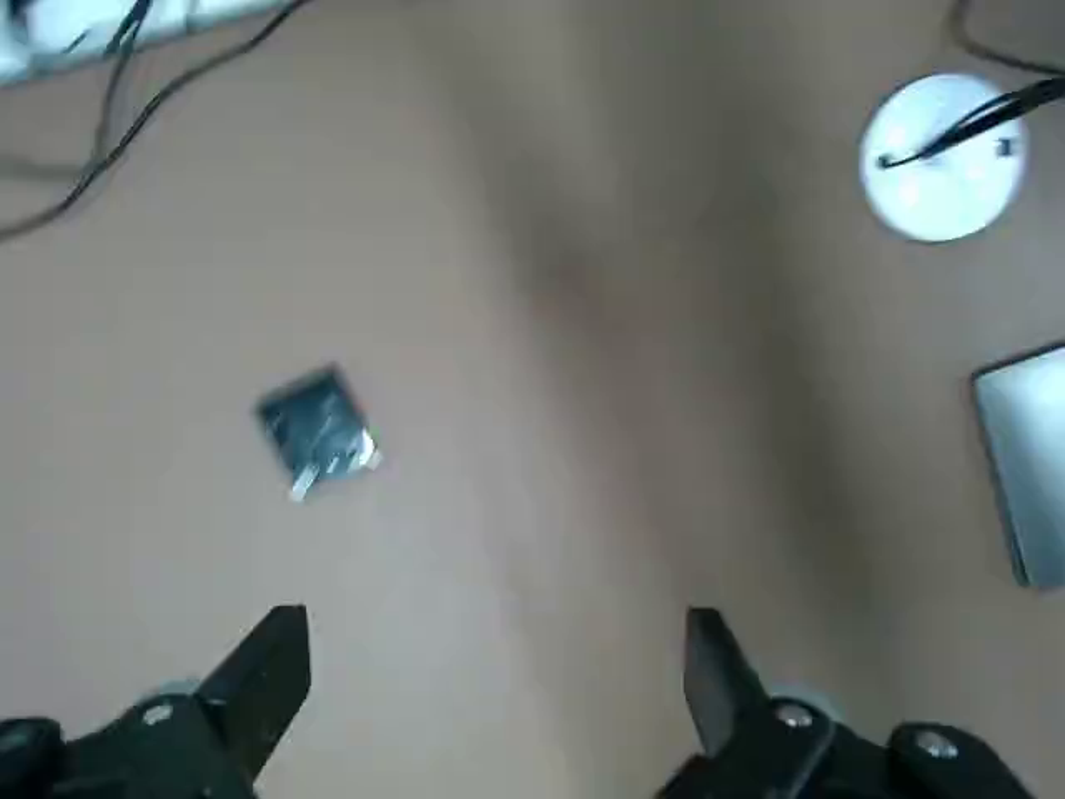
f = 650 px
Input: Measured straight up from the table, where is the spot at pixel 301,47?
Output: Its height is 0.0 cm.
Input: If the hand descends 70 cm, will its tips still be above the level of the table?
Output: no
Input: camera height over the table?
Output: The camera is at 55.2 cm.
